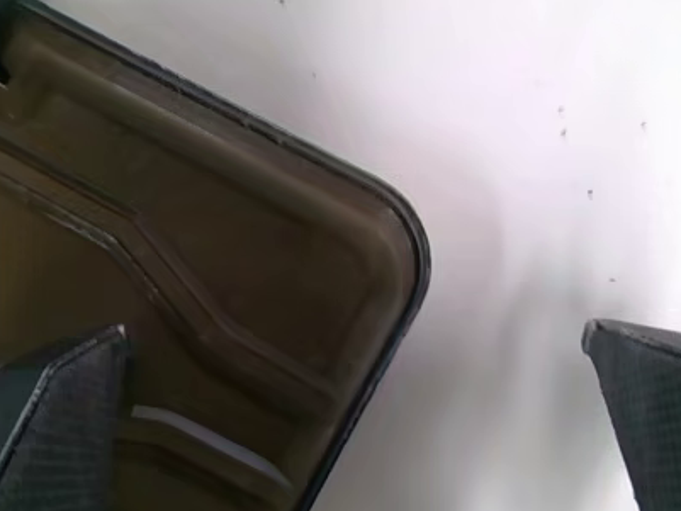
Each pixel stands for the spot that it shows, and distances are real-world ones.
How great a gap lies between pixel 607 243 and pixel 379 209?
0.041 meters

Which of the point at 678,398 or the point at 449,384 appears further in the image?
the point at 449,384

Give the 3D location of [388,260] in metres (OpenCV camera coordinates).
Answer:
(0.007, 0.001, 0.109)

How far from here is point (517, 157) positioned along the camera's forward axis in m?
0.123

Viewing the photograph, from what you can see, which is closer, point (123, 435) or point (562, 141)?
point (123, 435)

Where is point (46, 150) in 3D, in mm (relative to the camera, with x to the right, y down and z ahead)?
(-48, -17, 105)

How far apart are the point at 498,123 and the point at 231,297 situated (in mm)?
58

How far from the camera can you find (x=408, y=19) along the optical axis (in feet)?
0.416

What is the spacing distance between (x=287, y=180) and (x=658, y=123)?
71 mm

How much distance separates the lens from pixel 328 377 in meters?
0.099

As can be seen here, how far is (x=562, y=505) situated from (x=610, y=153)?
0.203 ft

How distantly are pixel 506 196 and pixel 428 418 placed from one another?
0.133 feet

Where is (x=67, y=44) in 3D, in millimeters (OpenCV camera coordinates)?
(-47, -37, 113)

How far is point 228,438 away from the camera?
0.318 ft

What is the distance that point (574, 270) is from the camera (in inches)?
4.70

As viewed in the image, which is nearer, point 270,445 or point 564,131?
point 270,445

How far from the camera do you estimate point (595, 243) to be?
4.78 inches

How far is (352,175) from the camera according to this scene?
0.371 ft

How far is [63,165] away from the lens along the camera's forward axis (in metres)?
0.105

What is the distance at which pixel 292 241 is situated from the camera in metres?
0.103
